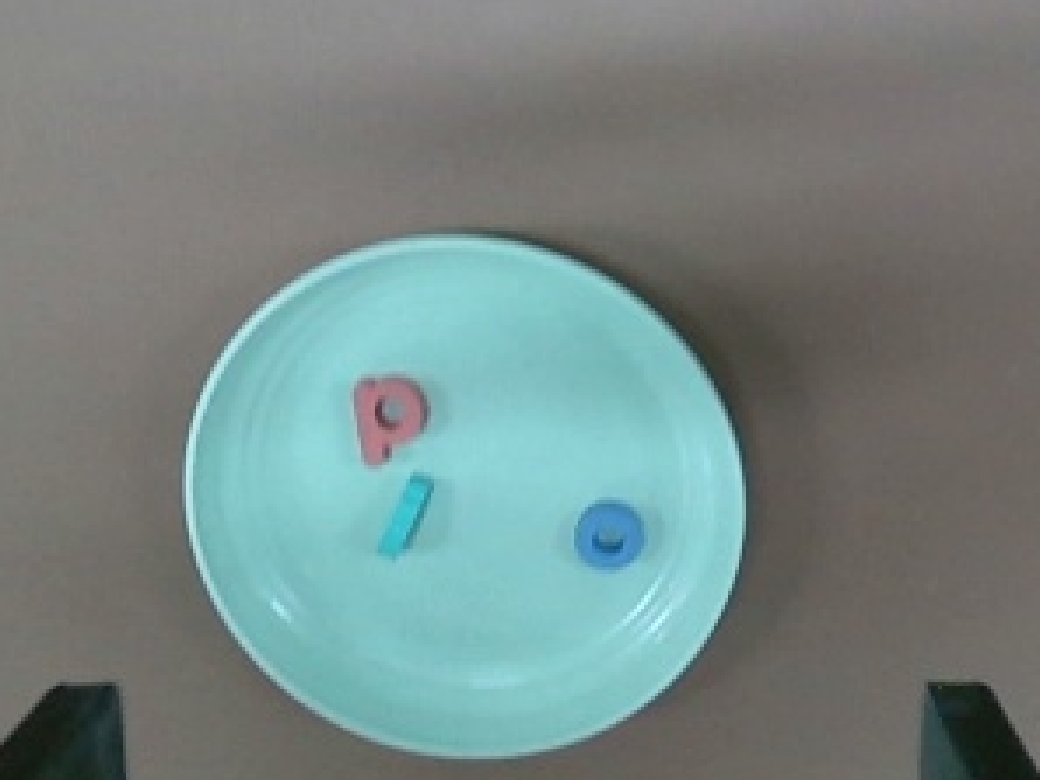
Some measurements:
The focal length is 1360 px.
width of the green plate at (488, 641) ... 19.7 cm
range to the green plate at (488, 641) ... 50.9 cm
